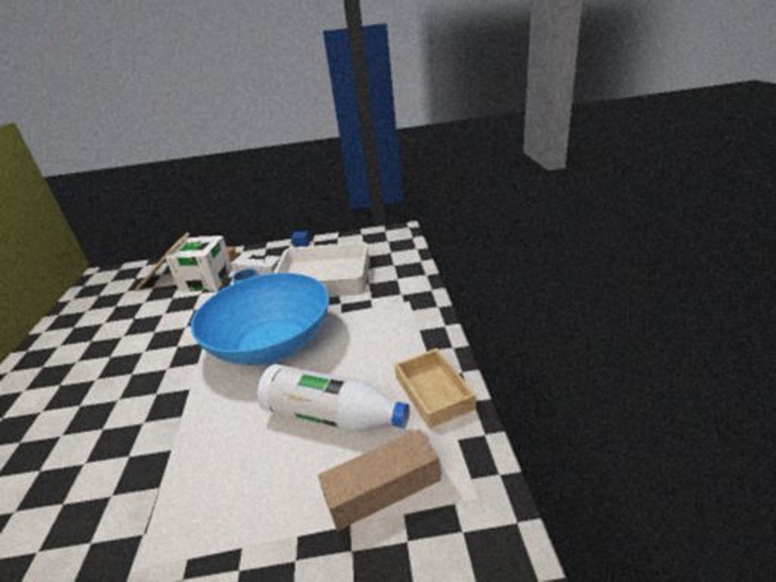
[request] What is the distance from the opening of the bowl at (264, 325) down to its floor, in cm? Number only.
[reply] 6.8
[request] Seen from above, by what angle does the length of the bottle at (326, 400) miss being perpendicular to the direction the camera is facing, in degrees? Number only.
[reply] 21
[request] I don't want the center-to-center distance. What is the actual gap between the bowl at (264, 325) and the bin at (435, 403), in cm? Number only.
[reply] 12.6
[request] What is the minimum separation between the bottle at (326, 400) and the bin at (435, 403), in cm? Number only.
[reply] 1.6
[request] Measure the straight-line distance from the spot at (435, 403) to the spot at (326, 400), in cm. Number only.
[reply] 14.3
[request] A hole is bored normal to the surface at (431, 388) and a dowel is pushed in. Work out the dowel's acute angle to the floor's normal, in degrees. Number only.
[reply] 0
